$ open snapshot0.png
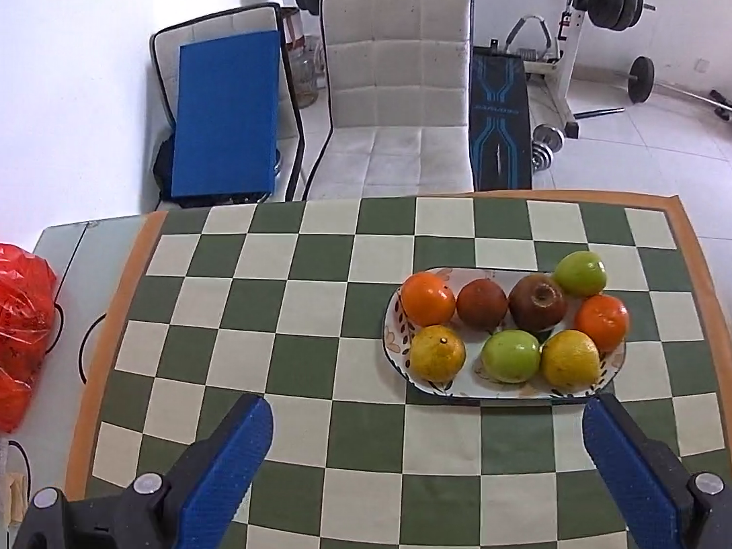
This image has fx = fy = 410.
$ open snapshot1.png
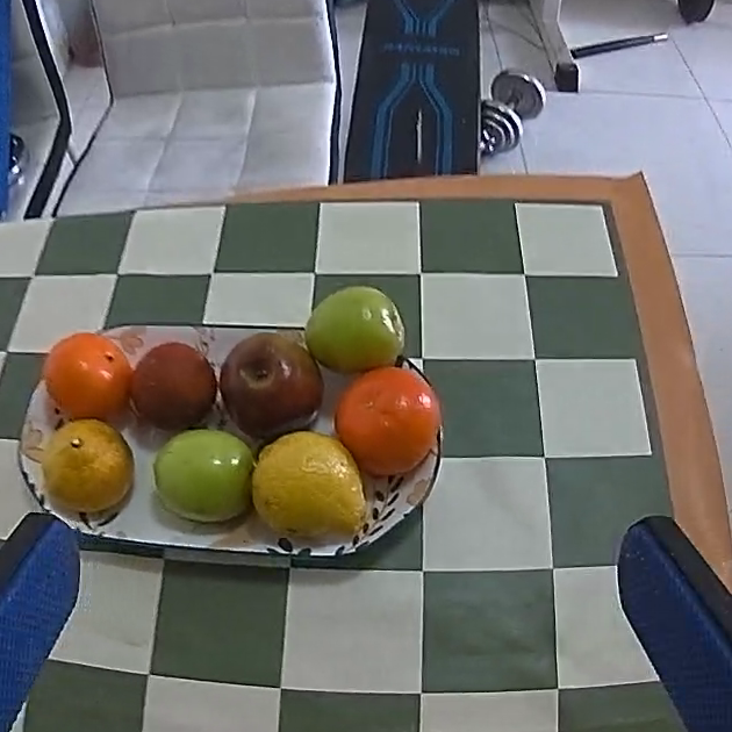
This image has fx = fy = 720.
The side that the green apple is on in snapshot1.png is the left.
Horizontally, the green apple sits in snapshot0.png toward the right.
